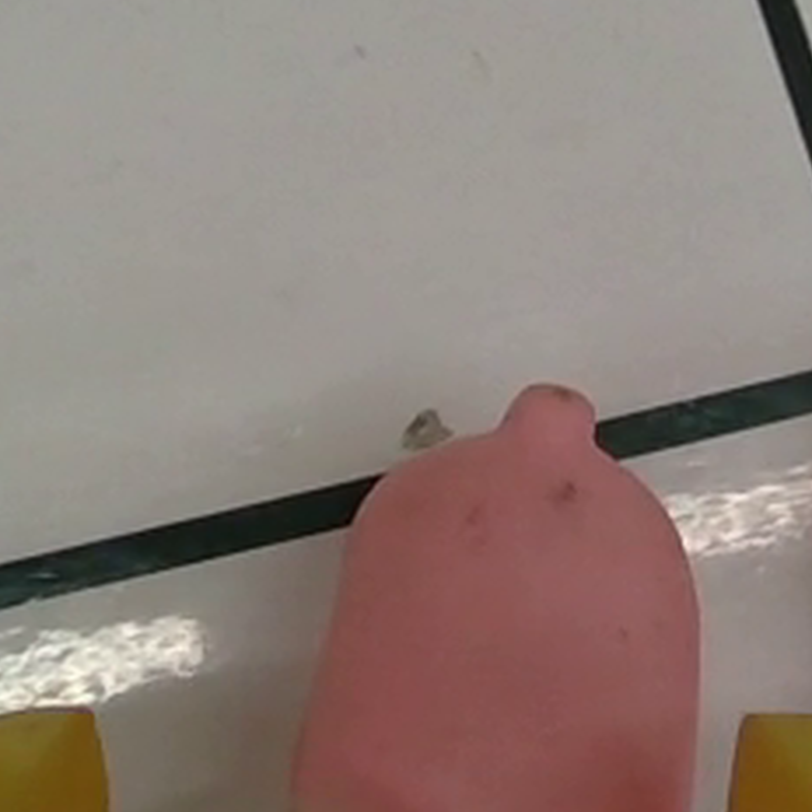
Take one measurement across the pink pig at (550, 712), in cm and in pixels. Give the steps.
Actual size ≈ 3.0 cm
Edge pixels: (303, 737), (696, 698)
Size in the image = √((696 - 303)² + (737 - 698)²) = 395 px
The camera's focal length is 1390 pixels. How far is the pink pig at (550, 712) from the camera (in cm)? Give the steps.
Distance from the camera = focal length × actual size / size in the image = 1390 × 3.0 / 395 = 10.6 cm
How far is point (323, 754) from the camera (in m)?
0.10
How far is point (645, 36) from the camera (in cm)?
14.0
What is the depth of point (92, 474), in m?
0.13
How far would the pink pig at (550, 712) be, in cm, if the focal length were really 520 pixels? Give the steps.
Distance from the camera = focal length × actual size / size in the image = 520 × 3.0 / 395 = 3.9 cm
